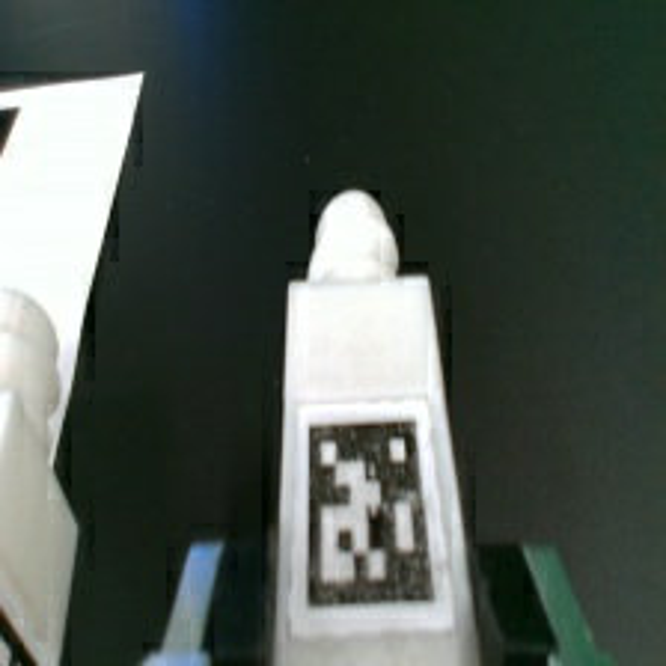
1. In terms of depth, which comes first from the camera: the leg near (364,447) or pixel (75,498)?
the leg near (364,447)
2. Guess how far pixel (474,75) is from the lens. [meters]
0.192 meters
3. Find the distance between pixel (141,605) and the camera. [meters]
0.106 meters
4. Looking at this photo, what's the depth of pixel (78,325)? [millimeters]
141 millimeters
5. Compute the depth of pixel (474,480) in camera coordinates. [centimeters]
11.6 centimeters
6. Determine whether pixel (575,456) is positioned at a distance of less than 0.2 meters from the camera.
yes
